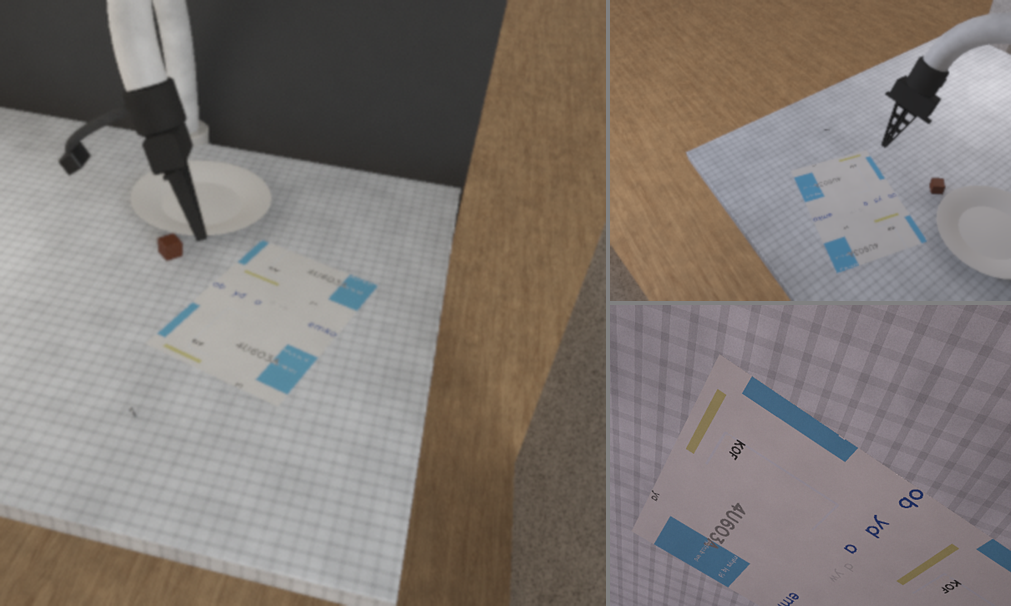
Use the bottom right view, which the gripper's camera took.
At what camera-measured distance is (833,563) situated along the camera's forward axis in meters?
0.315

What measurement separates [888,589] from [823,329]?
0.221 metres

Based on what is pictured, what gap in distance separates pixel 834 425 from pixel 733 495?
106mm

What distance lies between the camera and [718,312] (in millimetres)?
216

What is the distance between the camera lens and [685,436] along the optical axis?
0.889ft

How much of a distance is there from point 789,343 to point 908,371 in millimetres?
71

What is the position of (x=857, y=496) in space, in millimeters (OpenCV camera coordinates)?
(34, 30, 271)

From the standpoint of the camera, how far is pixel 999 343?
0.199 meters

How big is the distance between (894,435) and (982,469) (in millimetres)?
59

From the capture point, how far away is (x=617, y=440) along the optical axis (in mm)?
287

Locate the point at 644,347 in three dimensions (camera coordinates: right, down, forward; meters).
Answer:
(-0.108, -0.070, 0.238)

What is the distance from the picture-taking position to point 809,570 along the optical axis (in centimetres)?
32.6

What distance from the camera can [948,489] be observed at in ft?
0.832

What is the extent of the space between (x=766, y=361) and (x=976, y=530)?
0.184 meters

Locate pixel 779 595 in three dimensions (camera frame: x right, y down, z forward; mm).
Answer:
(-29, 133, 354)

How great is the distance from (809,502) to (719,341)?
132 millimetres

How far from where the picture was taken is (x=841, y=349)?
0.215 meters

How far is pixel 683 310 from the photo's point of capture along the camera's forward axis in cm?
21.9
